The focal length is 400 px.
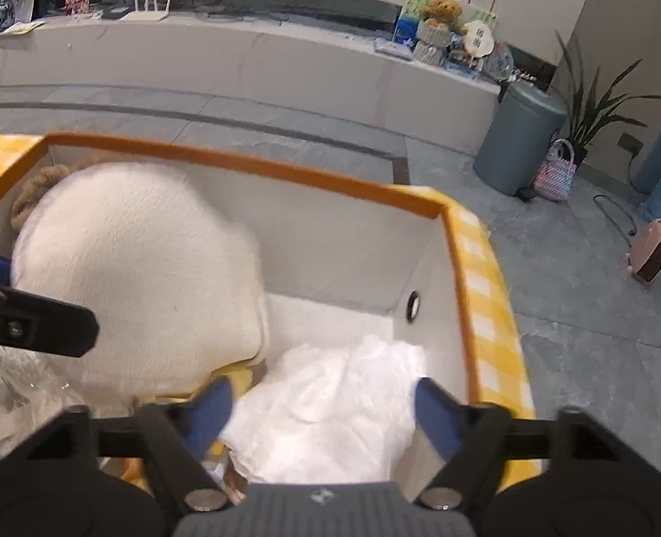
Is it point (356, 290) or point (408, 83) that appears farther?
point (408, 83)

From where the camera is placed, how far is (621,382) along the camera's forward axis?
2.742 ft

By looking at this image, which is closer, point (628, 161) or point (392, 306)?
point (392, 306)

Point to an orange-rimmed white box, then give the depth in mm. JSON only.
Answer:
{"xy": [246, 160], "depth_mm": 228}

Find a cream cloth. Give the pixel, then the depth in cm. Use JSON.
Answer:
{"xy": [139, 282], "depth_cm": 18.1}

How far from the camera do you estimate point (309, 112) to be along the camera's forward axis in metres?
1.486

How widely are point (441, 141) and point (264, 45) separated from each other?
0.775 metres

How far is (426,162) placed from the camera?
1.398 meters

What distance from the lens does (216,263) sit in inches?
8.63

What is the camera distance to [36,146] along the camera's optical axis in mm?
213

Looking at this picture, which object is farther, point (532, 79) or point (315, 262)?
point (532, 79)

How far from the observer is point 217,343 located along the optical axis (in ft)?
0.701

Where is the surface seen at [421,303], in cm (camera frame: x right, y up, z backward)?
(5.7, -2.2, -24.6)

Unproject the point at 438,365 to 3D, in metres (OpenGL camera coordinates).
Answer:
(0.055, -0.048, -0.193)

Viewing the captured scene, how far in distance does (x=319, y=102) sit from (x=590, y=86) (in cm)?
120.7

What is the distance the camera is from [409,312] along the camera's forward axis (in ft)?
0.864

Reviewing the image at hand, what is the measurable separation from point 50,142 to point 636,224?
7.111 feet

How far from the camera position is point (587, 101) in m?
1.332

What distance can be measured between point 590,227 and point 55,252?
170.1 cm
